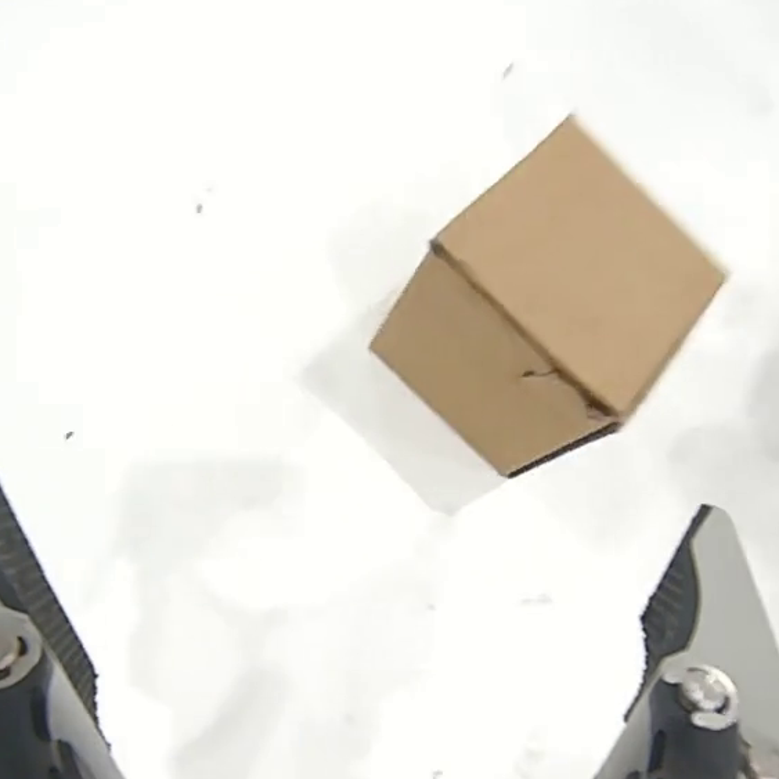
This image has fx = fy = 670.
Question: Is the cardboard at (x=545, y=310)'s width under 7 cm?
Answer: No

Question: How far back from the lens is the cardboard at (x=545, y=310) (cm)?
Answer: 21.2 cm

